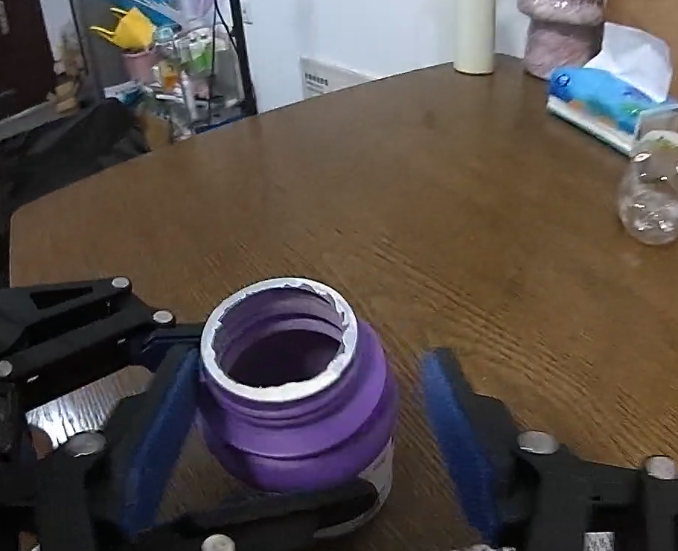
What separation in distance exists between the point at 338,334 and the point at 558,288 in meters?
0.189

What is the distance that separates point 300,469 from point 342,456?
0.011 metres

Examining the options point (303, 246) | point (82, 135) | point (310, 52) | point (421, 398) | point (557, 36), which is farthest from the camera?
point (310, 52)

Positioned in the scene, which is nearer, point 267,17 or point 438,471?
point 438,471

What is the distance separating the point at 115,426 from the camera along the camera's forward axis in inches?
3.19

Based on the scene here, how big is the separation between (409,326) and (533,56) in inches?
21.40

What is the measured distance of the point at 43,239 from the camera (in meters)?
0.346

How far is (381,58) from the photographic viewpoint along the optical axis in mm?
1020

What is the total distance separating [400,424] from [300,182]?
0.784 feet

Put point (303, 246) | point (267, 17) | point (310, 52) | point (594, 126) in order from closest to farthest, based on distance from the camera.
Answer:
1. point (303, 246)
2. point (594, 126)
3. point (310, 52)
4. point (267, 17)

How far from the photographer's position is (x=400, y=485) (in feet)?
0.597

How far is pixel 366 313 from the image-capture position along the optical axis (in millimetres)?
262

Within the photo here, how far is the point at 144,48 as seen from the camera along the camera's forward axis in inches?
76.43

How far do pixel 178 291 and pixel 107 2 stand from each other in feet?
8.328

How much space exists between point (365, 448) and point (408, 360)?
0.125m

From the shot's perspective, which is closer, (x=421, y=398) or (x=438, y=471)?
(x=438, y=471)

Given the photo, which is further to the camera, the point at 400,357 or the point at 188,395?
the point at 400,357

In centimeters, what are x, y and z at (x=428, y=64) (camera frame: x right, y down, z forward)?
(20.0, -45.3, 90.6)

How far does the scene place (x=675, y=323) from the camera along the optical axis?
0.747 feet

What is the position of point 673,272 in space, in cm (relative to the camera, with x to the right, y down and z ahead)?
(23.6, 0.4, 26.1)

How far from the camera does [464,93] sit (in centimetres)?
53.5

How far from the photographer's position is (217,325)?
117 millimetres

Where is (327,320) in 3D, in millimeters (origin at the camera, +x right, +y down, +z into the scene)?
(-3, 13, 131)
